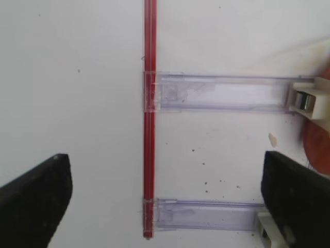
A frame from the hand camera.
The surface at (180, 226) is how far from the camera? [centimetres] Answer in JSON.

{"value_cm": 28.5}

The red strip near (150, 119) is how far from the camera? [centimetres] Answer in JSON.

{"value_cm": 24.7}

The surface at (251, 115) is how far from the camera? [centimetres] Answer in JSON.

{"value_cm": 24.3}

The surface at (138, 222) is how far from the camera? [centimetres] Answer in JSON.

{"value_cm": 28.5}

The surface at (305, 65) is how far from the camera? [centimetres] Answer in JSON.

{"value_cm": 22.7}

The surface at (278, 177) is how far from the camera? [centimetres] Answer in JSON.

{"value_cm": 9.4}

